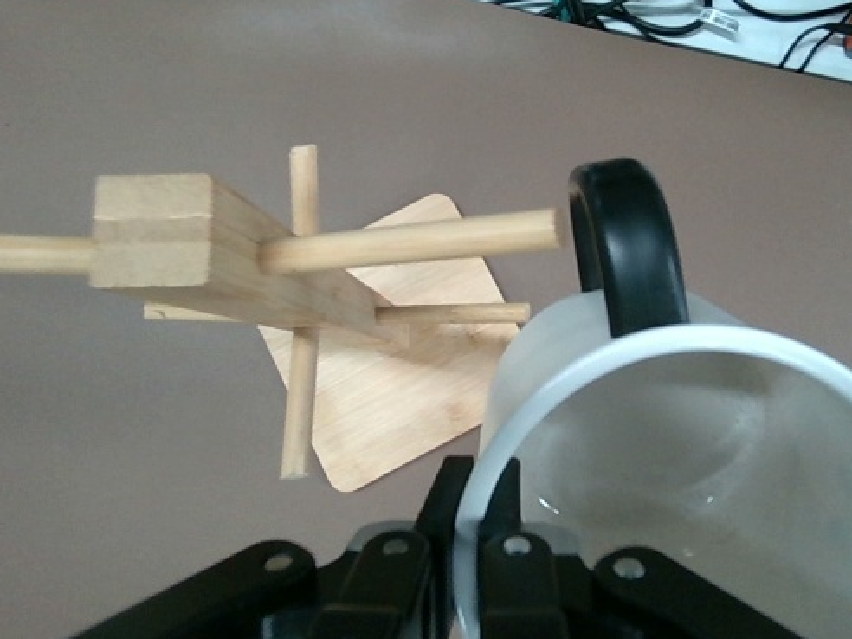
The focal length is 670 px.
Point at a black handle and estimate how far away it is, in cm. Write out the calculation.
Location: (626, 241)
Opposite edges: (611, 159), (640, 330)
Span in pixels = √((640 − 611)² + (330 − 159)²) = 173 px
Physical span ≈ 3.6 cm
Distance = focal length × physical span ÷ span in pixels = 670 × 3.6 ÷ 173 = 13.9 cm
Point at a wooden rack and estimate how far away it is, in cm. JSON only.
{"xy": [219, 250], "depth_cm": 14.7}
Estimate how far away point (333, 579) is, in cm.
11.4
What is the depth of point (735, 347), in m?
0.124
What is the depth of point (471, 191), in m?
0.494
